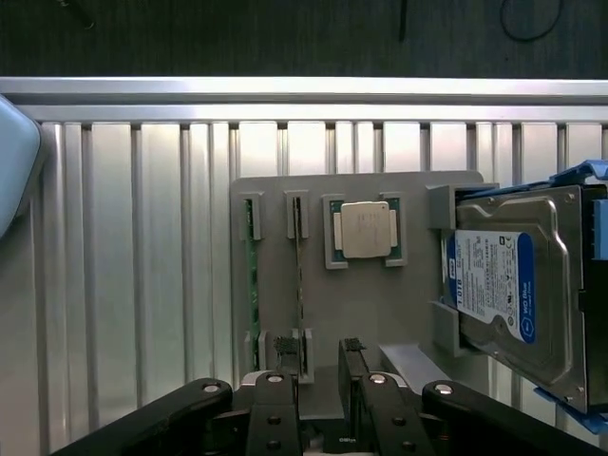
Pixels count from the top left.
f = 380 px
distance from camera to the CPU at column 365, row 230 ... 0.29 meters.
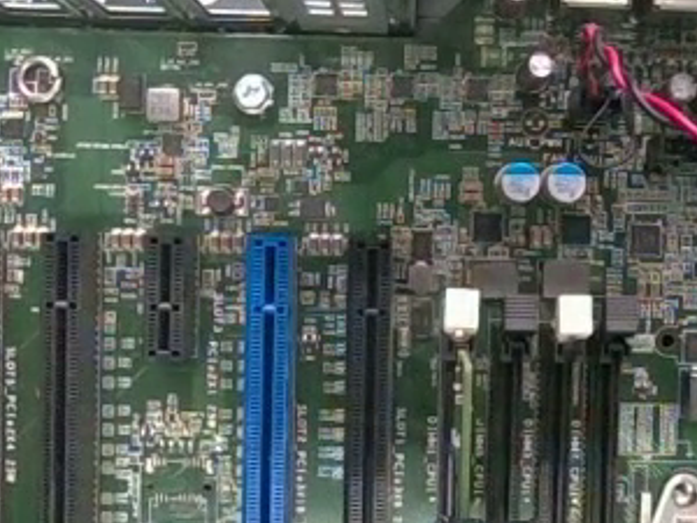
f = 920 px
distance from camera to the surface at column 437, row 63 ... 0.19 meters.
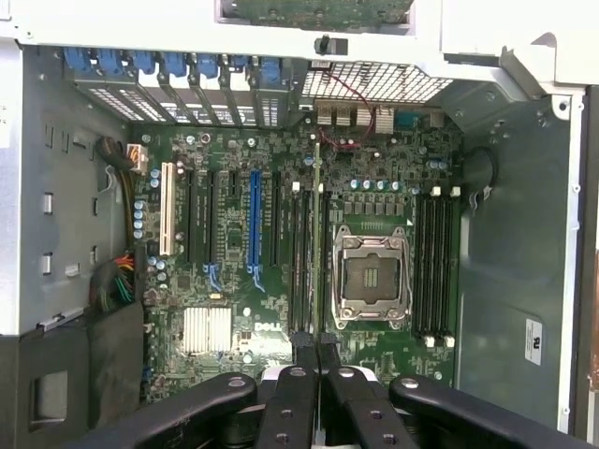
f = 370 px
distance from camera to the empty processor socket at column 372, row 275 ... 0.37 meters.
